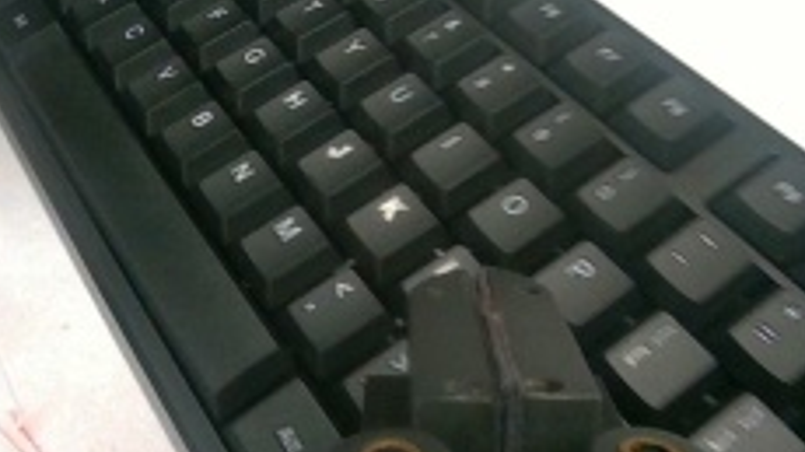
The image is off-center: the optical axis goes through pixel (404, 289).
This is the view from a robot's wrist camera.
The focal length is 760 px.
Determine the 3D coordinates of the space bar in the camera frame, defined as x right, y up, z backward, and express them in meters.
Answer: (-0.036, -0.008, -0.142)
